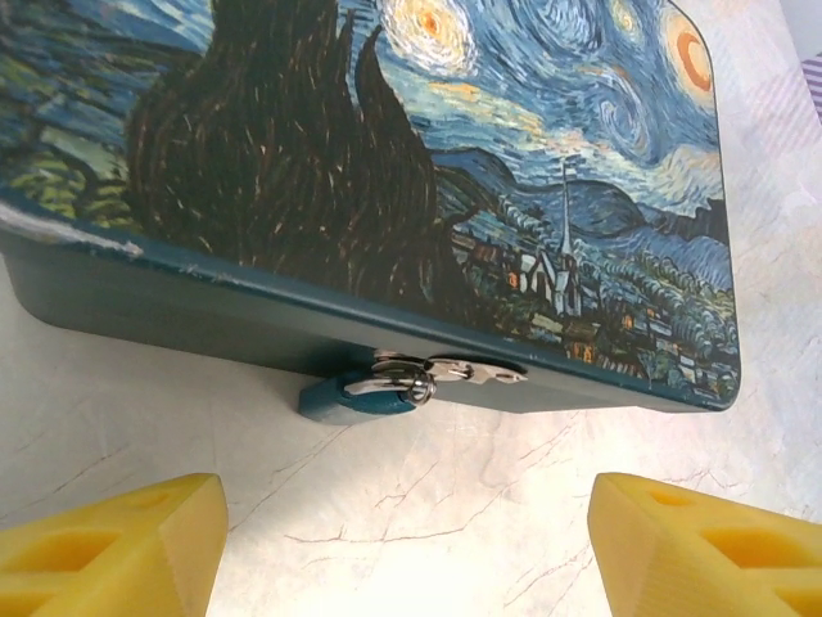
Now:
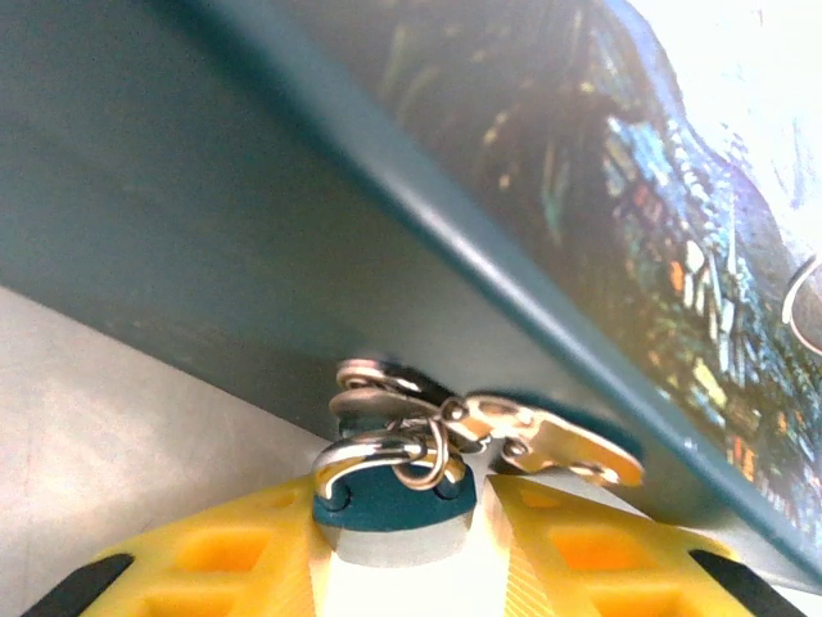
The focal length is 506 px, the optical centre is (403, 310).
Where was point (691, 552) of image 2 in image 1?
moved
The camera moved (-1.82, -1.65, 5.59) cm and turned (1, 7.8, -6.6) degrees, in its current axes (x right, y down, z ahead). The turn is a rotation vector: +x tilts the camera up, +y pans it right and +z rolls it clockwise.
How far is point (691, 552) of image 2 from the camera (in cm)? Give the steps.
In image 1: it moved, so can't triangulate
Depth by eye ~ 6.3 cm
